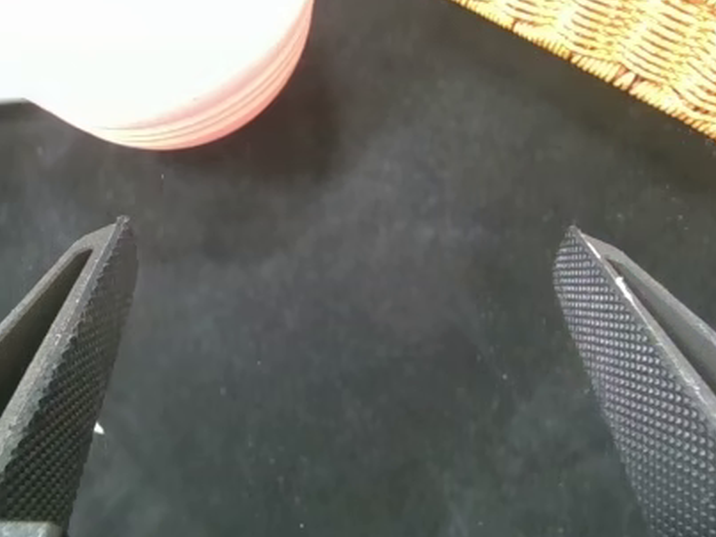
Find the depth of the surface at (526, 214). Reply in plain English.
That's 263 millimetres.
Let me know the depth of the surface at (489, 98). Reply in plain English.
Its depth is about 284 millimetres.
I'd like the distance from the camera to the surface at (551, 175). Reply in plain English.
The camera is 268 millimetres from the surface at (551, 175).
